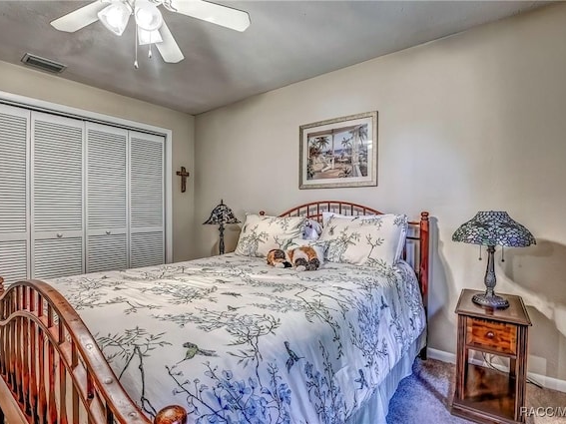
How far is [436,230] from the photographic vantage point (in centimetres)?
249

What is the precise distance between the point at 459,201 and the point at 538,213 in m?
0.46

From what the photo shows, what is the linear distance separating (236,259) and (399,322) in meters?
1.34

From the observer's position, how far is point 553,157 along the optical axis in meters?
2.08

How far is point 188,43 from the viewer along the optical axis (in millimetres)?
2435

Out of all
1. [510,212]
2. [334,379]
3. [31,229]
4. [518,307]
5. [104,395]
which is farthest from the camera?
[31,229]

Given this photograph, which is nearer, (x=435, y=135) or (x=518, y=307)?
(x=518, y=307)

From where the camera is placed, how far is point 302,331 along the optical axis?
1.18m

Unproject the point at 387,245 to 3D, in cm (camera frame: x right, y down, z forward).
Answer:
(74, 24, 226)

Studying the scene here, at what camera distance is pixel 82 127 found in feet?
10.0

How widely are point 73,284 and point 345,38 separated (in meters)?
2.48

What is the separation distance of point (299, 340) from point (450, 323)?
1828mm

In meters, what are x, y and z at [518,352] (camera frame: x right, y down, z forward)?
(1.24, 0.74, 1.69)

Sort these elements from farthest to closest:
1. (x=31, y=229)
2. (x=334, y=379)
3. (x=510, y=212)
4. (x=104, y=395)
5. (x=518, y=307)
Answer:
(x=31, y=229) → (x=510, y=212) → (x=518, y=307) → (x=334, y=379) → (x=104, y=395)

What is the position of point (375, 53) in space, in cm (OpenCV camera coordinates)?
(78, -135, 269)

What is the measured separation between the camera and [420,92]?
258 centimetres

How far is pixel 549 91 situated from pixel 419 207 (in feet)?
3.56

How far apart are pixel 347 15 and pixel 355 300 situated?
1867mm

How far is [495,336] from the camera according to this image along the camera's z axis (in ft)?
5.78

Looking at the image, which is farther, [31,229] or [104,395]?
[31,229]

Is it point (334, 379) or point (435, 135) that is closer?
point (334, 379)

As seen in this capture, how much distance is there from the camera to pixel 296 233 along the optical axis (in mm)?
2678

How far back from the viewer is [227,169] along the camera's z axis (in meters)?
3.96
